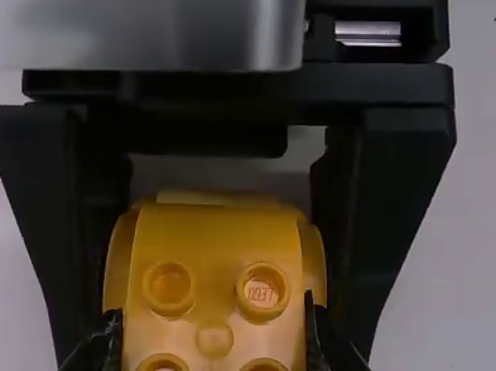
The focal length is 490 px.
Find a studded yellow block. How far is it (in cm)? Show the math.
Location: (208, 273)
Endpoints: (124, 326), (303, 326)
Apparent size = 303 - 124 = 179 px
Real size: about 3.2 cm
Distance from the camera = focal length * real size / apparent size = 490 * 3.2 / 179 = 8.8 cm
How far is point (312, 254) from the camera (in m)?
0.103
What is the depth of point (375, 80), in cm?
9.7
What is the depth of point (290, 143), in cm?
18.1
